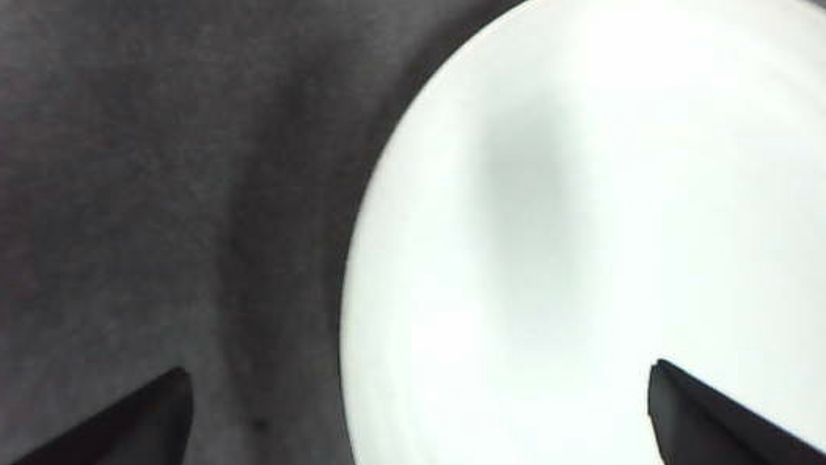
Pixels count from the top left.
**Please report the distance between the fingertips and the white plate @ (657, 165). Roughly is fine.**
About 13 cm

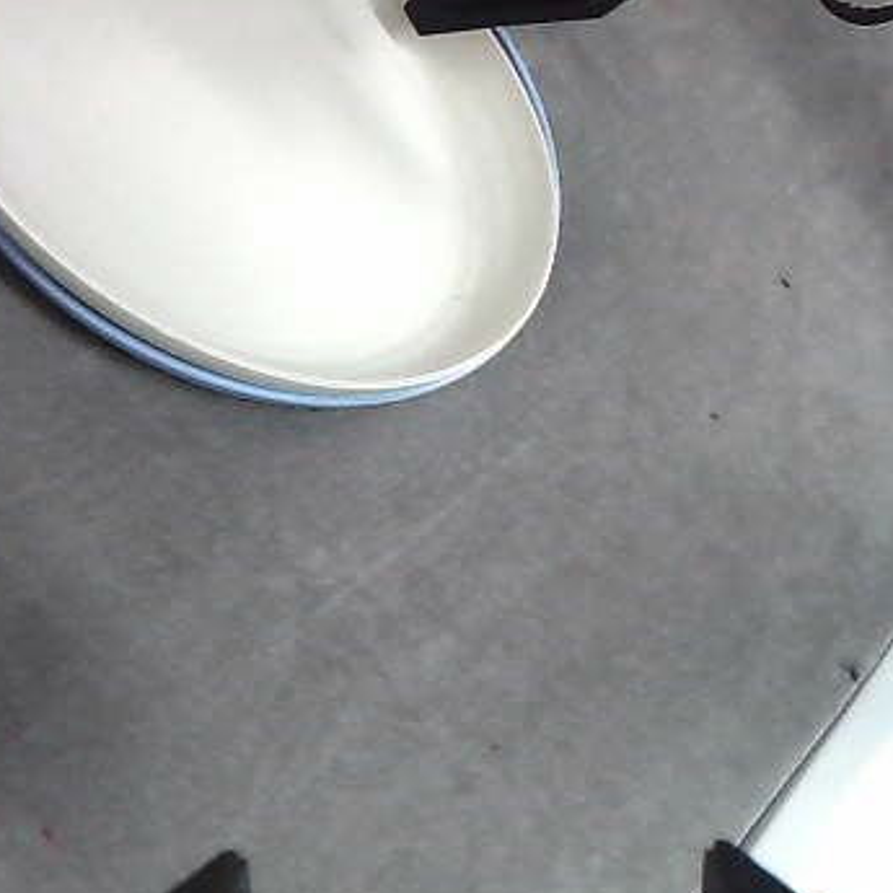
**Please report the distance between the fingertips and the white plate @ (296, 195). Roughly is fine.**
About 30 cm

